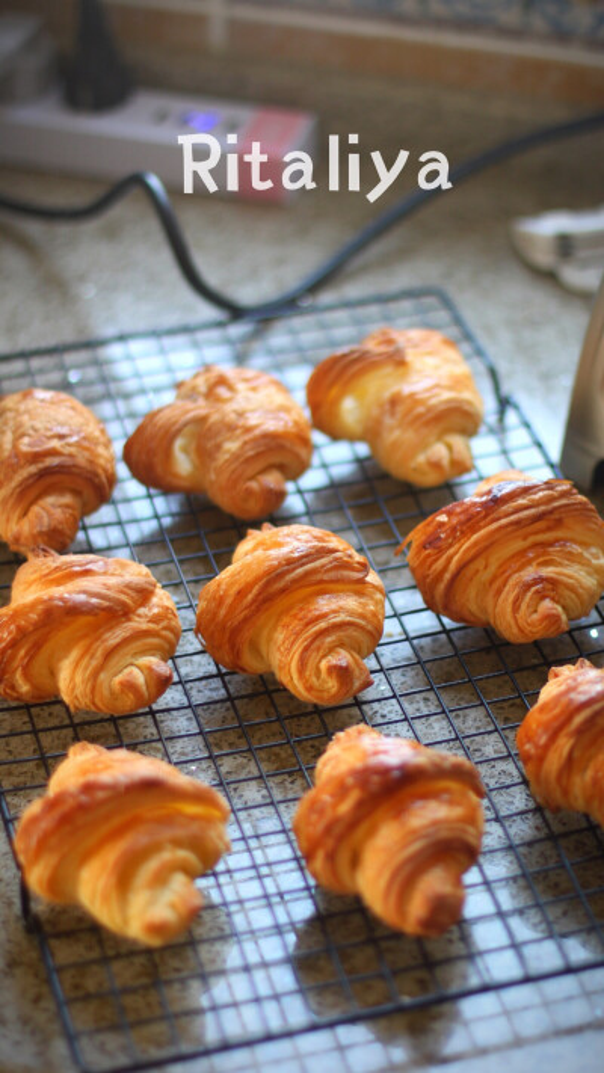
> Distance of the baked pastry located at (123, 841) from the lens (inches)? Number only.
28.4
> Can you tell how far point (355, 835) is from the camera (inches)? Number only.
28.8
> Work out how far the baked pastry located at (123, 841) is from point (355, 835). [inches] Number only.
3.6
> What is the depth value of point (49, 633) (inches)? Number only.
31.3
